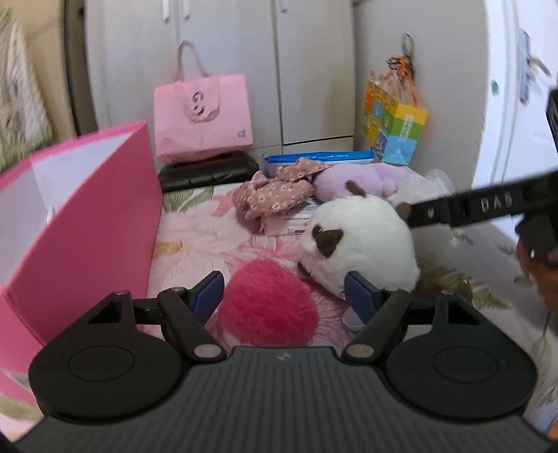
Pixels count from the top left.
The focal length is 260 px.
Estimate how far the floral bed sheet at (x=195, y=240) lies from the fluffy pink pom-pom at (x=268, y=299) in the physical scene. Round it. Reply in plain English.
Straight-line distance, the fluffy pink pom-pom at (x=268, y=299) to the floral bed sheet at (x=195, y=240): 0.14 m.
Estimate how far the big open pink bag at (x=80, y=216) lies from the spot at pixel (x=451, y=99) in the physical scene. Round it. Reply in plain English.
Straight-line distance, the spot at pixel (x=451, y=99) to the big open pink bag at (x=80, y=216): 0.78 m.
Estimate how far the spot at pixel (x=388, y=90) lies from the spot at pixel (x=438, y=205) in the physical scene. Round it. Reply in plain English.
Straight-line distance, the spot at pixel (x=438, y=205) to the spot at pixel (x=388, y=90): 0.69 m.
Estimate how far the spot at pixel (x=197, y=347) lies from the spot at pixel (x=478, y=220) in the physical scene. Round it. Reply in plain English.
Straight-line distance, the spot at pixel (x=478, y=220) to the spot at pixel (x=197, y=347): 0.16 m.
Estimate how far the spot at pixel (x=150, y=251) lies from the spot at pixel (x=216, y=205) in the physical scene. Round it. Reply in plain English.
Straight-line distance, the spot at pixel (x=216, y=205) to the spot at pixel (x=150, y=251): 0.10 m.
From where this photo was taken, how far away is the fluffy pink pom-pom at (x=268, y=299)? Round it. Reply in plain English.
The fluffy pink pom-pom at (x=268, y=299) has a depth from the camera of 0.14 m.
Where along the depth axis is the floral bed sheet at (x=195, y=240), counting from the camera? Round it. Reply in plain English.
From the viewpoint of this photo, the floral bed sheet at (x=195, y=240) is 0.25 m away.
